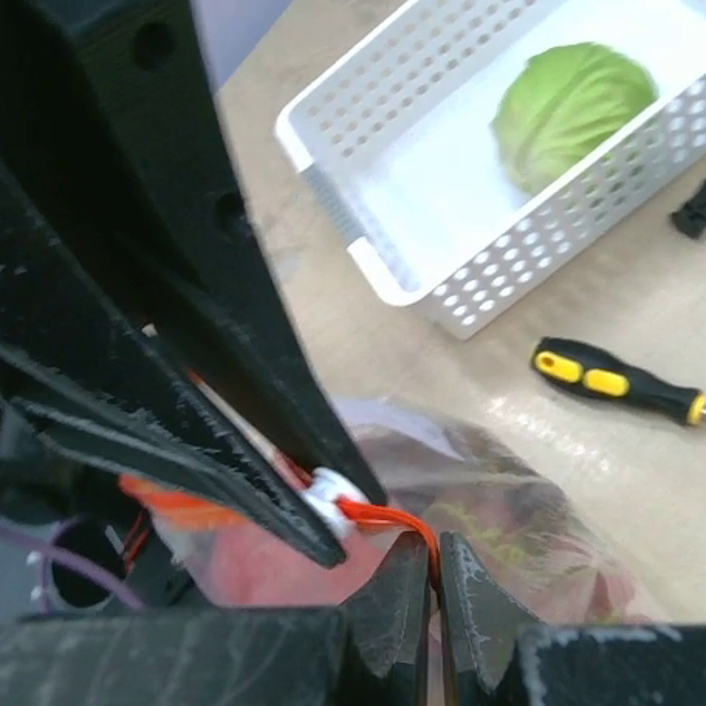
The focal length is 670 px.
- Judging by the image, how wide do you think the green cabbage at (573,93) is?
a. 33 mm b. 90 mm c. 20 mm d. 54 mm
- b
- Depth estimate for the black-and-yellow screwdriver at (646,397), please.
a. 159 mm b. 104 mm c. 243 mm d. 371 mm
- d
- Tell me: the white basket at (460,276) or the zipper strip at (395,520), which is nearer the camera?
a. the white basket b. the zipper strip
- b
